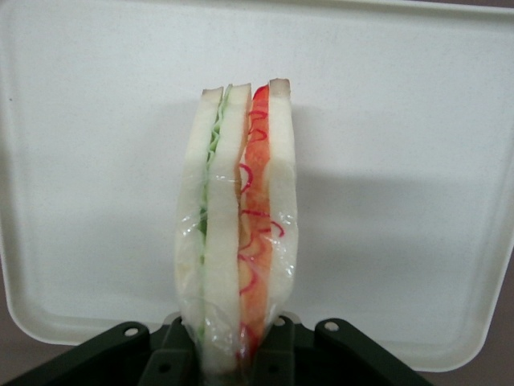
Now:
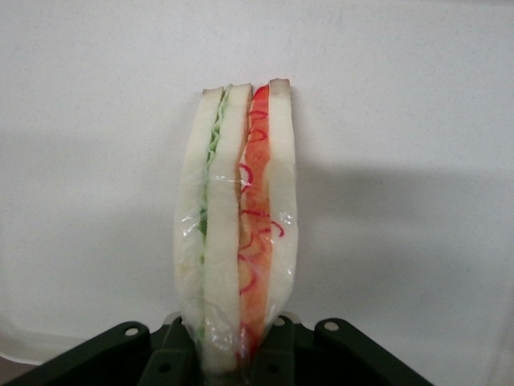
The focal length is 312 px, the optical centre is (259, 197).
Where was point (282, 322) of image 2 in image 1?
on the gripper
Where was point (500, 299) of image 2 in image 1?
[466, 263]
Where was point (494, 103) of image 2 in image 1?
[456, 104]
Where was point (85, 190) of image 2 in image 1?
[116, 183]
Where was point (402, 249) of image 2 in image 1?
[389, 225]
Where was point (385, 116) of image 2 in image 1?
[372, 115]
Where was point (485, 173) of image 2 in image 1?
[452, 160]
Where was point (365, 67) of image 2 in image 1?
[355, 76]
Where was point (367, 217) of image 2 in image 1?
[359, 199]
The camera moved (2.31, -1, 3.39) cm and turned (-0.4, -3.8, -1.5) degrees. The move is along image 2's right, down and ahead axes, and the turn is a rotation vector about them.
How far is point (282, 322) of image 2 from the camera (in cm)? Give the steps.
In image 1: it moves with the camera, so can't triangulate
Depth ≈ 11.6 cm
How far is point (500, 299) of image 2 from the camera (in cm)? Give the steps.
In image 1: (466, 263)
Lens distortion: small
Without the rotation = (466, 263) rotated by (0.4, 3.8, 1.5) degrees = (495, 270)
Parallax in y = 270 − 299 = -29 px
Pixels from centre = 270 − 197 = 73 px
Depth = (focal length × move down − pixels from centre × move ahead) ÷ parallax = (312 × (-1) − 73 × 3.39) ÷ (-29) = (-312 − 247.47) ÷ (-29) = -559.47 ÷ (-29) = 19.3 cm
